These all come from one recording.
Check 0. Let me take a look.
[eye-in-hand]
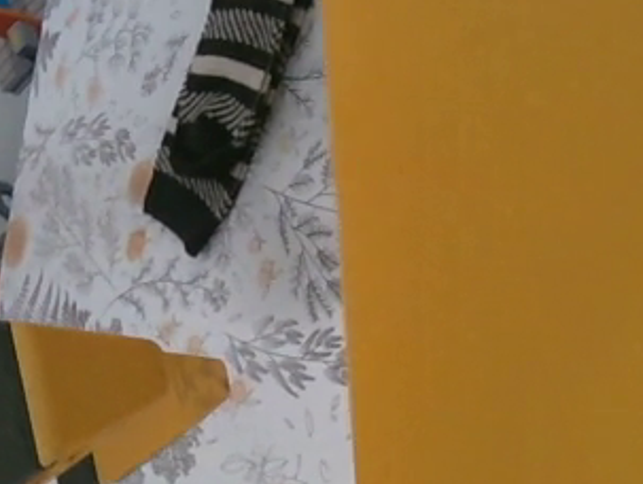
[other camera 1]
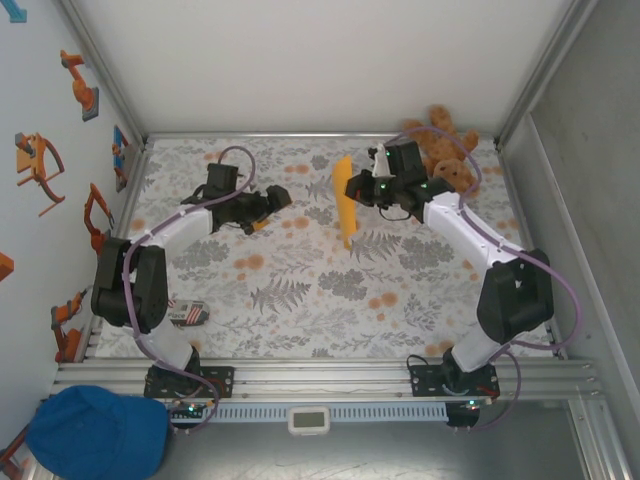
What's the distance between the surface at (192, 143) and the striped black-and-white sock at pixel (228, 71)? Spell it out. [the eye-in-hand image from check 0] four centimetres
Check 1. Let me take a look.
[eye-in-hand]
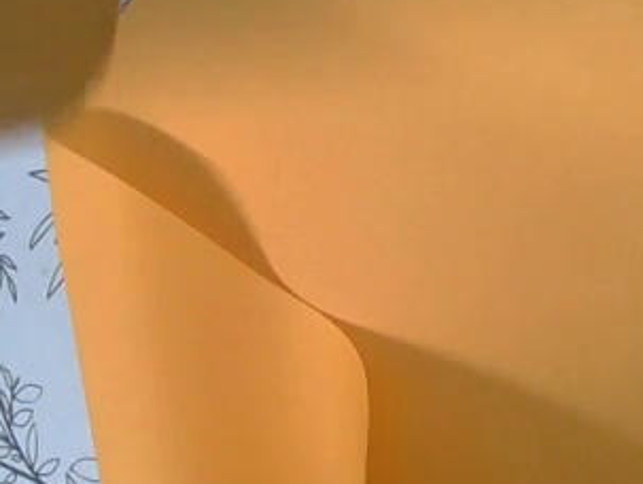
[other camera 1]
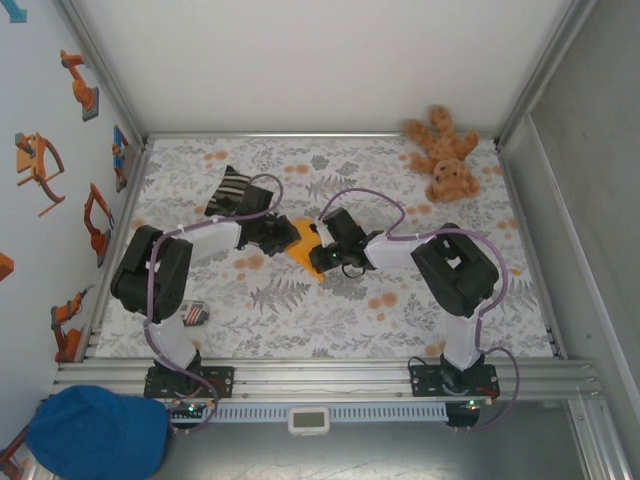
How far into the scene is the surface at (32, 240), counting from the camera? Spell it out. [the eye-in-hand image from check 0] sixty-three centimetres
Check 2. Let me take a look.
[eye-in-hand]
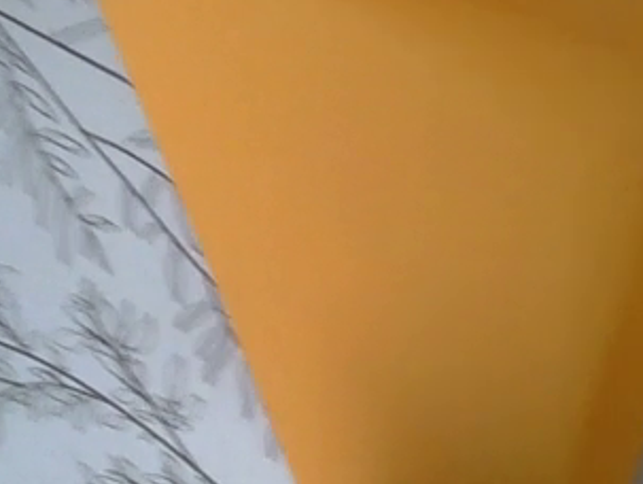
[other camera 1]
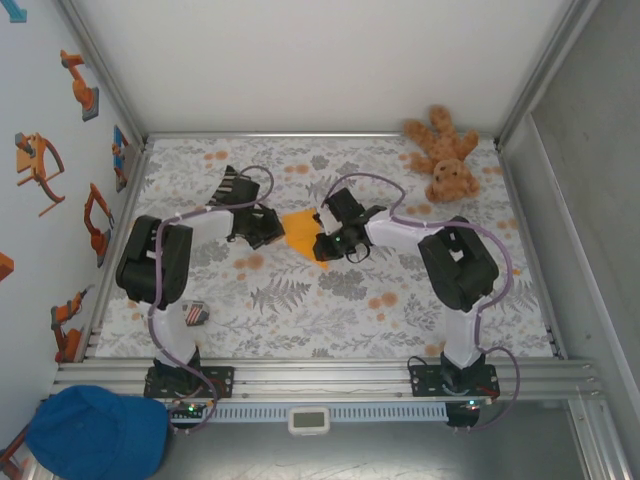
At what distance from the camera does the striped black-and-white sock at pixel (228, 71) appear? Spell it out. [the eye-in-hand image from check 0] forty-six centimetres
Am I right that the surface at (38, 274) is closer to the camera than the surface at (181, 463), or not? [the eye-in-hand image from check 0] no
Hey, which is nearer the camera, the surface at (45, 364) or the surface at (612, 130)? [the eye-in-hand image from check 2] the surface at (612, 130)
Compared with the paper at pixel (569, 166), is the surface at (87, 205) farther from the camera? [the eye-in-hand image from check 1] yes
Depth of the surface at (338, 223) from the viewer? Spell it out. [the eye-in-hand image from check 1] ten centimetres
